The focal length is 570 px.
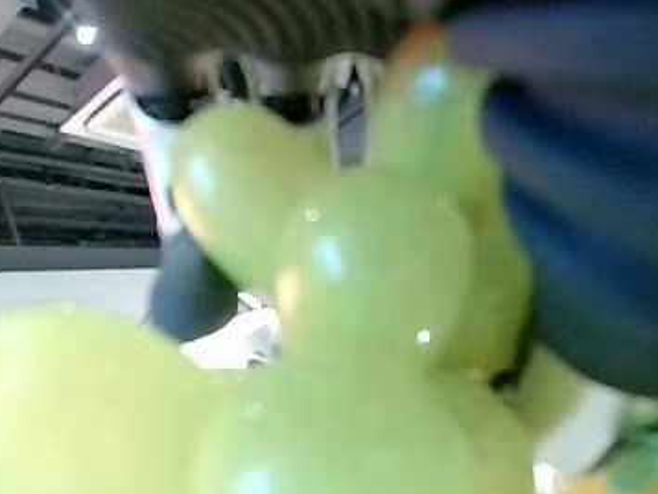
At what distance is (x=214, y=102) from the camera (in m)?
0.102

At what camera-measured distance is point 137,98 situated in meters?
0.102

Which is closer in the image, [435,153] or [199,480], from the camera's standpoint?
[199,480]

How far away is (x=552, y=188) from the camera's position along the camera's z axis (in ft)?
0.204

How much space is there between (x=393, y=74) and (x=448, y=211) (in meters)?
0.024

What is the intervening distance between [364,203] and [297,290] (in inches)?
0.55

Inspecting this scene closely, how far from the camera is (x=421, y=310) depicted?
0.233 feet

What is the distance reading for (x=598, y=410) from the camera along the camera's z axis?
2.80 inches

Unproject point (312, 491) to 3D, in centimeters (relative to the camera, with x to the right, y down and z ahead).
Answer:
(-0.2, 2.5, 5.5)

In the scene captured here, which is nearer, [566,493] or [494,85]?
[494,85]

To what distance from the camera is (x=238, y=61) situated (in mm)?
102

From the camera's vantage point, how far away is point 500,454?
0.240 feet

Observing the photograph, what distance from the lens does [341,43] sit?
8.9 centimetres

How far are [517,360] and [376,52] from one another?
4.9 centimetres

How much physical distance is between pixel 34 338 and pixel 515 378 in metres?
0.062

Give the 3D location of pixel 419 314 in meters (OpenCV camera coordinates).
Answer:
(0.011, 0.008, 0.071)
